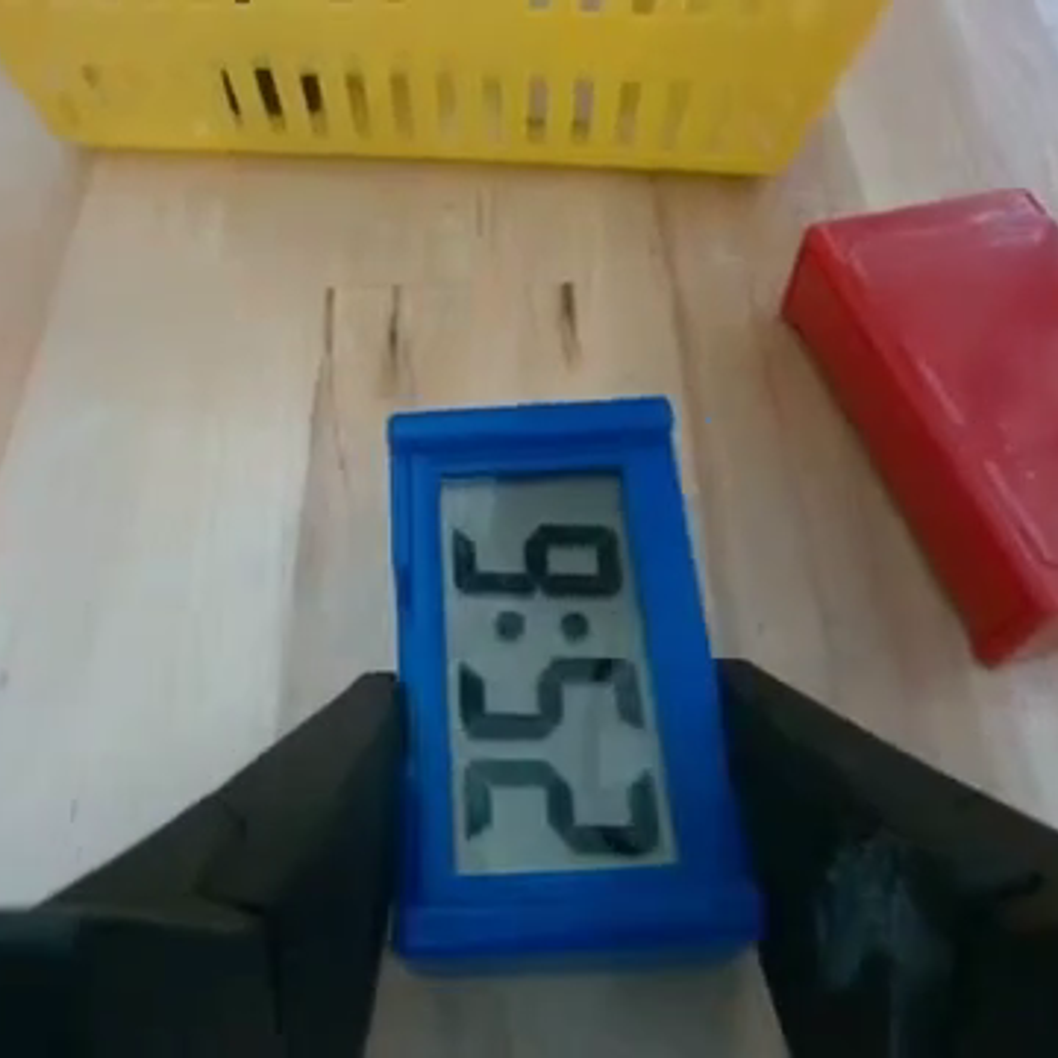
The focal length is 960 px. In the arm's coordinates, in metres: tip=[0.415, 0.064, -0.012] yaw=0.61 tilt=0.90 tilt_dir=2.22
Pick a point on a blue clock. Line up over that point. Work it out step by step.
Blue clock: pixel (565, 674)
Spot straight below the gripper: (565, 704)
Gap right in the image ≈ -0.001 m
Gap up in the image ≈ -0.001 m
Image right, in the arm's axes = (cos(yaw), sin(yaw)) = (cos(0.61), sin(0.61)) = (0.820, 0.573)
Image up, in the arm's axes = (-sin(yaw), cos(yaw)) = (-0.573, 0.820)
Move = gap right × image right + gap up × image up = -0.001 × (0.820, 0.573) + (-0.001) × (-0.573, 0.820) = (0.000, -0.001) m
New position = tip + move = (0.415, 0.064) + (0.000, -0.001) = (0.415, 0.063) m
Length of the move = √(0.000² + (-0.001)²) = 0.001 m
Already lined up (within 0.02 m)? 0.001 < 0.02, so yes
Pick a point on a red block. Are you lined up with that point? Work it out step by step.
Red block: pixel (1035, 412)
Spot straight below the gripper: (565, 704)
Gap right in the image ≈ 0.055 m
Gap up in the image ≈ 0.028 m
Image right, in the arm's axes = (cos(yaw), sin(yaw)) = (cos(0.61), sin(0.61)) = (0.820, 0.573)
Image up, in the arm's axes = (-sin(yaw), cos(yaw)) = (-0.573, 0.820)
Move = gap right × image right + gap up × image up = 0.055 × (0.820, 0.573) + 0.028 × (-0.573, 0.820) = (0.029, 0.054) m
New position = tip + move = (0.415, 0.064) + (0.029, 0.054) = (0.444, 0.118) m
Length of the move = √(0.029² + 0.054²) = 0.061 m
Lined up (within 0.02 m)? 0.061 ≥ 0.02, so no
